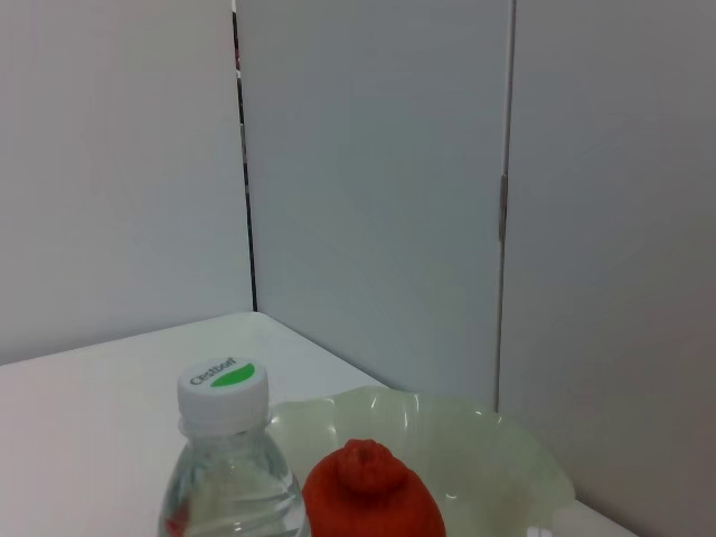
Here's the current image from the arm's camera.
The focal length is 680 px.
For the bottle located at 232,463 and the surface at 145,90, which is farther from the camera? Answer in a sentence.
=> The surface at 145,90 is farther.
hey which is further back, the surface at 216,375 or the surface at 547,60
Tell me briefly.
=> Looks like the surface at 547,60.
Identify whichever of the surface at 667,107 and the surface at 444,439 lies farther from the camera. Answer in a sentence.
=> The surface at 444,439 is more distant.
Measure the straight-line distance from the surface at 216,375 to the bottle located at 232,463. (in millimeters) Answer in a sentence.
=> That's roughly 31 millimeters.
